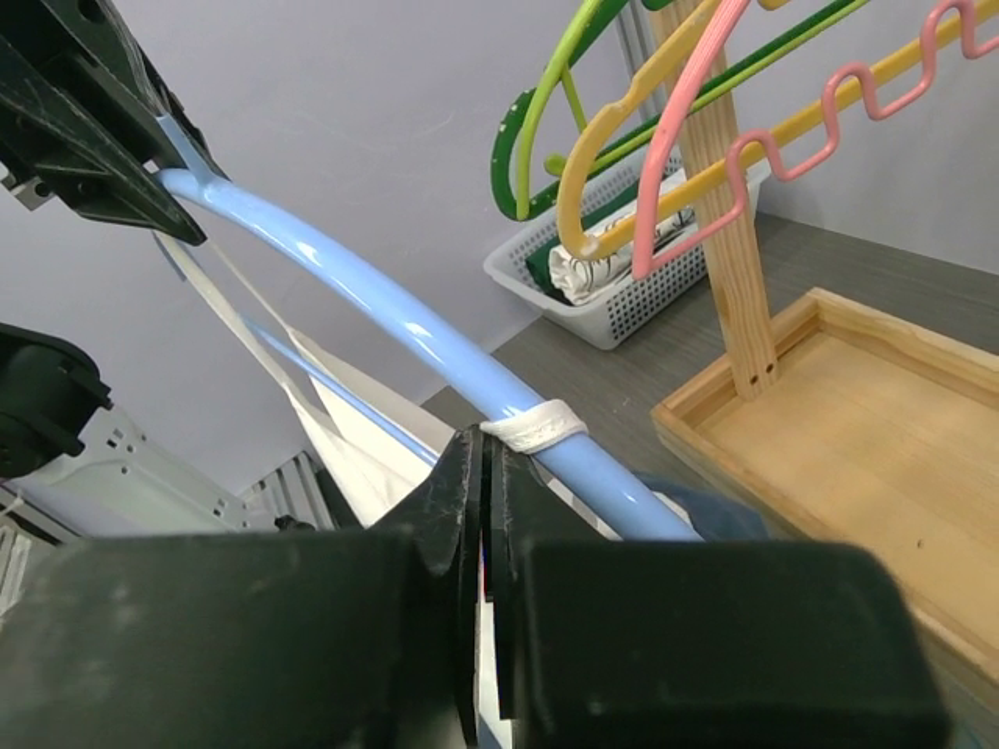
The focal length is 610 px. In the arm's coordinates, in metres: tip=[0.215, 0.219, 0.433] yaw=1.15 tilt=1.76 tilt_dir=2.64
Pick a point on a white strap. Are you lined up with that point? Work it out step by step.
White strap: pixel (550, 422)
Spot straight below the gripper: (490, 447)
Offset right in the picture ≈ 0.019 m
Offset up in the picture ≈ -0.012 m, ignoring height (the point only appears above the landing spot because of the viewpoint)
Picture right, in the arm's axes = (cos(yaw), sin(yaw)) = (cos(1.15), sin(1.15)) = (0.408, 0.913)
Picture up, in the arm's axes = (-sin(yaw), cos(yaw)) = (-0.913, 0.408)
Move = offset right × picture right + offset up × picture up = 0.019 × (0.408, 0.913) + (-0.012) × (-0.913, 0.408) = (0.019, 0.012) m
Target = tip + move = (0.215, 0.219) + (0.019, 0.012) = (0.234, 0.231) m
Length of the move = √(0.019² + 0.012²) = 0.022 m
Lined up (within 0.02 m)? 0.022 ≥ 0.02, so no
